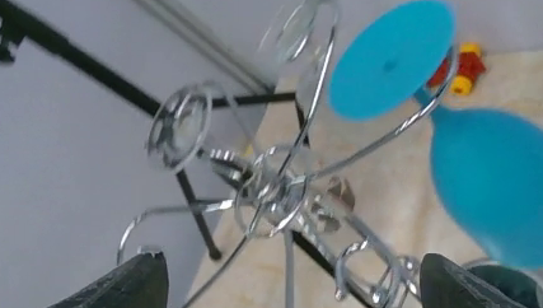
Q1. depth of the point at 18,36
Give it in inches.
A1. Its depth is about 18.9 in.

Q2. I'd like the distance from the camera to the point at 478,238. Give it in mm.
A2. About 325 mm from the camera.

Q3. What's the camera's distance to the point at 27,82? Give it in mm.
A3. The depth is 747 mm.

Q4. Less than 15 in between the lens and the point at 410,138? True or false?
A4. False.

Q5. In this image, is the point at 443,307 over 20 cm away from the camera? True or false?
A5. False.

